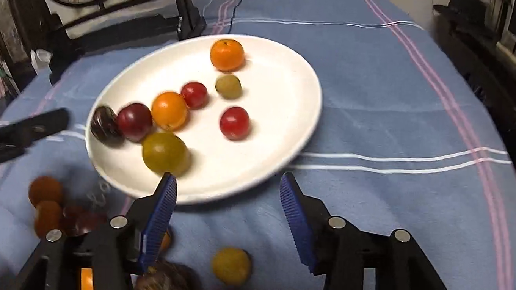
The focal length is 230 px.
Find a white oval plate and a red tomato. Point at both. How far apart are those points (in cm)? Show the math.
White oval plate: at (281, 98), depth ≈ 25.0 cm
Red tomato: at (235, 124), depth ≈ 20.9 cm
Difference across the image ≈ 5.8 cm
Depth difference = 25.0 − 20.9 = 4.1 cm
Total distance = √(difference across the image² + depth difference²) = √(5.8² + 4.1²) = 7.1 cm
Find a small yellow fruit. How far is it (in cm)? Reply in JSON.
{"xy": [231, 264], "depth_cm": 12.7}
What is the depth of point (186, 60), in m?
0.331
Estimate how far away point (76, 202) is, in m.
0.196
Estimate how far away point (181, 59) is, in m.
0.331
